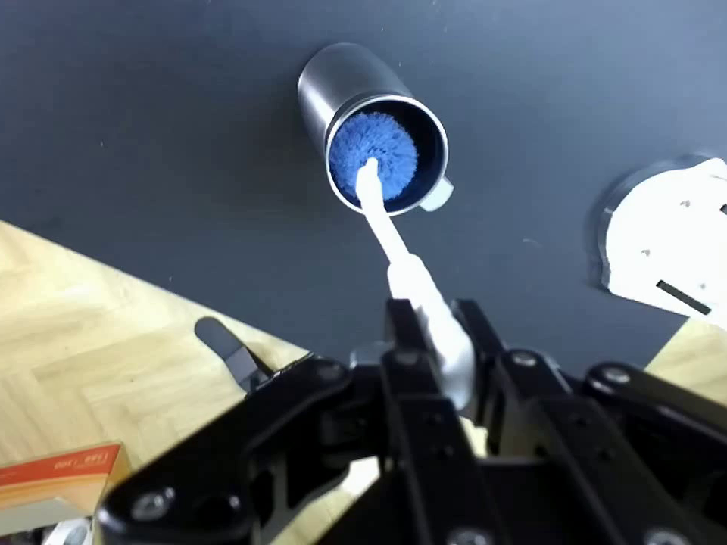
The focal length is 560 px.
**How much distance separates the camera from the white plate at column 687, row 235? A rough figure will do.**
690 mm

**Work out how far the spot at column 269, row 80 is from the camera's viewpoint. A rough figure will do.**
566 mm

**how far is it the spot at column 639, row 250 to the spot at column 408, row 227
A rough figure will do.**
283 mm

**Identify the one closer to the camera: the spot at column 107, row 338 or the spot at column 408, row 227.**
the spot at column 408, row 227

**Which has the larger depth value, the spot at column 237, row 395 or the spot at column 85, row 216?**
the spot at column 237, row 395

**How far is the spot at column 168, row 316 from me, looking through this camera? A rough figure will do.**
1444 mm

**What's the distance to the spot at column 639, row 250 from the camera position? A rough figure will do.**
690 mm

**Give the 3D distance separating the spot at column 269, row 80 and the white plate at column 687, row 235. A rough figure will do.**
523 mm

